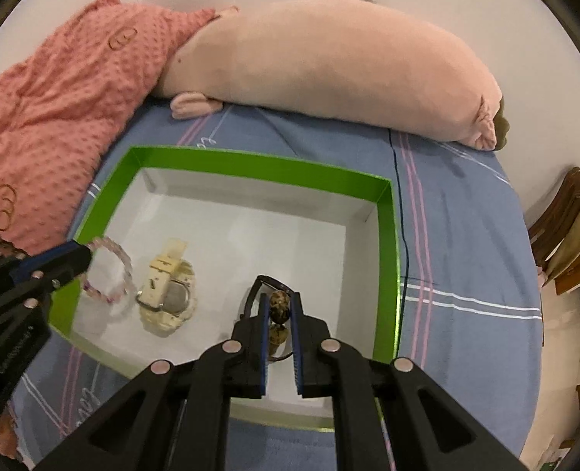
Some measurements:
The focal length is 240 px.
<question>Can you tell how far point <103, 105> is from the camera? Round it. Say it as you would aloud.</question>
<answer>Twenty-five centimetres</answer>
<question>Can you tell how far point <128, 106> is from the camera? Round it. Say it as you would aloud.</question>
<answer>Twenty-nine centimetres</answer>
<question>Can you tell how far point <425, 159> is from the camera? Round it. Say it as you would aloud.</question>
<answer>Thirty-four centimetres</answer>
<question>Can you tell how far point <446, 198> is from the camera? Round it. Say it as you would aloud.</question>
<answer>Thirty centimetres</answer>
<question>Can you tell how far point <280, 264> is from the camera? Round it. Say it as you would aloud.</question>
<answer>Twenty-four centimetres</answer>
<question>Can you tell how far point <349, 399> is from the camera? Round it. Say it as you would aloud.</question>
<answer>Five centimetres</answer>
<question>Please tell me the depth of point <410, 324> as seen from the camera. Round it. Say it as you would aloud.</question>
<answer>Twenty-one centimetres</answer>
